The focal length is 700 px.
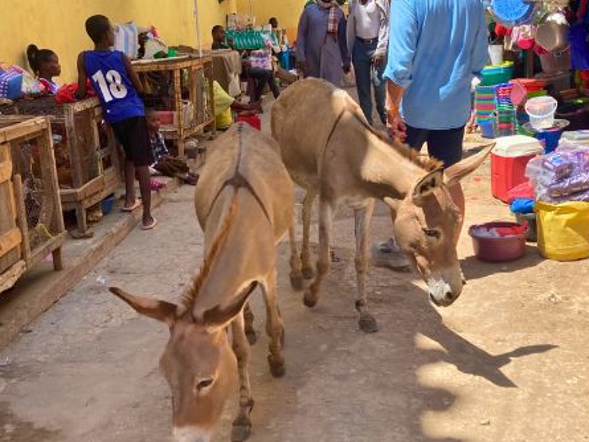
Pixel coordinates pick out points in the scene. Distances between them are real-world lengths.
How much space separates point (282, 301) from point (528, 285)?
1777 mm

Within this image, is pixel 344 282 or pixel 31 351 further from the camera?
pixel 344 282

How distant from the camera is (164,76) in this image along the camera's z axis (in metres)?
8.67

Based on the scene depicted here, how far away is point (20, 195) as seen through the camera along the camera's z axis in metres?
4.67

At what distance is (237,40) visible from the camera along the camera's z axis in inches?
590

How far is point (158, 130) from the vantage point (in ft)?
26.5

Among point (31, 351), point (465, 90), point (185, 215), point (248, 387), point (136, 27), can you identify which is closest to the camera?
point (248, 387)

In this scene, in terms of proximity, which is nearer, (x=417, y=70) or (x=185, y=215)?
(x=417, y=70)

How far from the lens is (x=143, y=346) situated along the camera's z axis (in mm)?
4441

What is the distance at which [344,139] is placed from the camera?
4606 mm

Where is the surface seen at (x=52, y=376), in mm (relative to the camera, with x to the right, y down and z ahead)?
(-1444, 927, 4121)

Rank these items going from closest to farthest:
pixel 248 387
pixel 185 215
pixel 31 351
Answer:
pixel 248 387 < pixel 31 351 < pixel 185 215

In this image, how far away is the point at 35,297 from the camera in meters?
4.92

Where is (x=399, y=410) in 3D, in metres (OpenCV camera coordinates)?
(0.54, 0.98, 3.61)

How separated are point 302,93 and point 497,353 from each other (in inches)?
96.8

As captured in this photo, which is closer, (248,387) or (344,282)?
(248,387)

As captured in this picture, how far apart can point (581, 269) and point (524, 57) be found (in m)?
6.15

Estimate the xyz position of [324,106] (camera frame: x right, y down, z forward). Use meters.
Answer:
(0.21, -0.80, 4.97)

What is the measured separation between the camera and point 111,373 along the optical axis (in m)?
4.12

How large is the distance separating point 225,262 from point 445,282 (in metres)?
1.42

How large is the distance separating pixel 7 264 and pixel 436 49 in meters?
3.34

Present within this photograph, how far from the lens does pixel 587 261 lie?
17.8 feet

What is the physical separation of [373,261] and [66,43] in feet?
16.7
